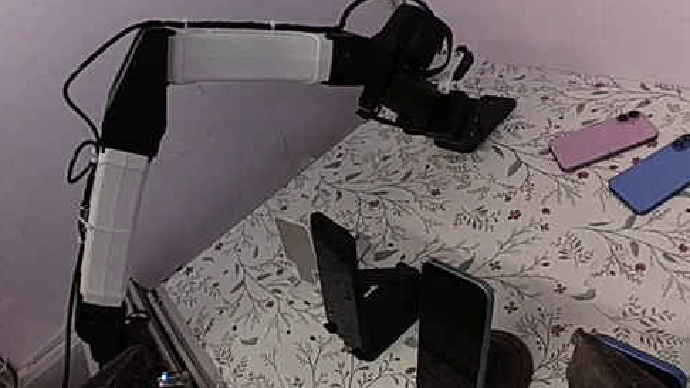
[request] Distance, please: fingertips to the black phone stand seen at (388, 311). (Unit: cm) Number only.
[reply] 43.6
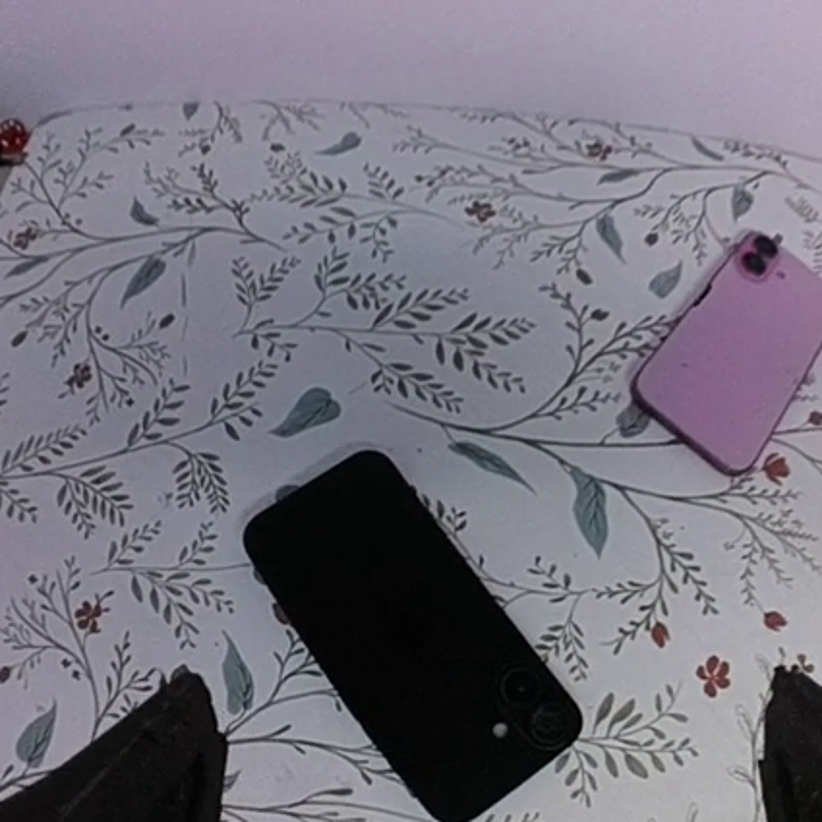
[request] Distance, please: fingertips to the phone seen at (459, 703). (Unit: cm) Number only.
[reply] 15.5
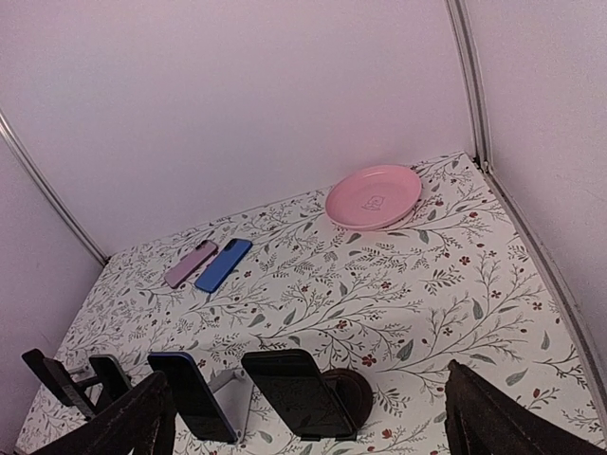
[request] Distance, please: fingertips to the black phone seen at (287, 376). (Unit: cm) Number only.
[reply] 19.9
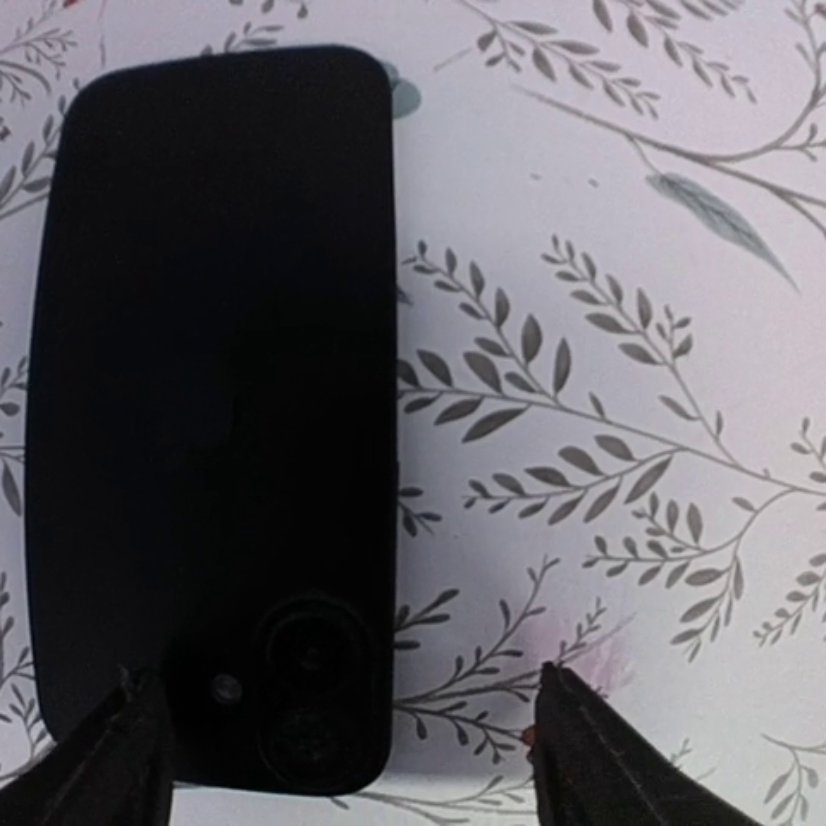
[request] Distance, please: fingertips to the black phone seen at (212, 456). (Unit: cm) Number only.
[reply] 5.0
